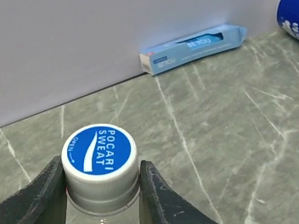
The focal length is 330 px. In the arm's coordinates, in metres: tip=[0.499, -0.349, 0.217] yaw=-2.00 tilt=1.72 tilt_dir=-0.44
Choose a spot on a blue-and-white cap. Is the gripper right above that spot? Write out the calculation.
Blue-and-white cap: at (98, 154)
Going straight down, the gripper lands at: (107, 167)
Gap right in the image ≈ 0.000 m
Gap up in the image ≈ -0.011 m (measured in the arm's xy plane; from this camera angle, the point appears above the landing spot)
Image right, in the arm's axes = (cos(yaw), sin(yaw)) = (cos(-2.00), sin(-2.00)) = (-0.416, -0.909)
Image up, in the arm's axes = (-sin(yaw), cos(yaw)) = (0.909, -0.416)
Move = gap right × image right + gap up × image up = 0.000 × (-0.416, -0.909) + (-0.011) × (0.909, -0.416) = (-0.010, 0.005) m
New position = tip + move = (0.499, -0.349) + (-0.010, 0.005) = (0.489, -0.344) m
Distance to move = √((-0.010)² + 0.005²) = 0.011 m
Lined up (within 0.02 m)? 0.011 < 0.02, so yes
